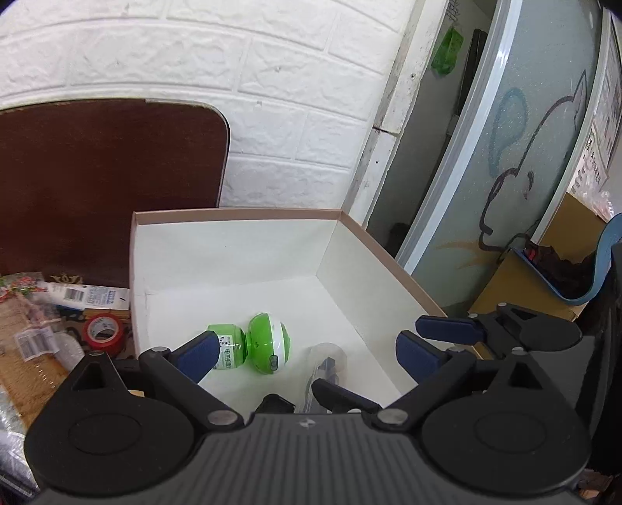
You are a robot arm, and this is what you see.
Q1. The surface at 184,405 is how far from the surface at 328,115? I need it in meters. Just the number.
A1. 0.357

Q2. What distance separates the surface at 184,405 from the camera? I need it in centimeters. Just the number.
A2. 6.2

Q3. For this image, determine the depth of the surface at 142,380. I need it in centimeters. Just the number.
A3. 7.7

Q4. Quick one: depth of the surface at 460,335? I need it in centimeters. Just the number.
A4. 17.4

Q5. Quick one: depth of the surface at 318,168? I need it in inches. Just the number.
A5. 14.9

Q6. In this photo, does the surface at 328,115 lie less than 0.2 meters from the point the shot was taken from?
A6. no

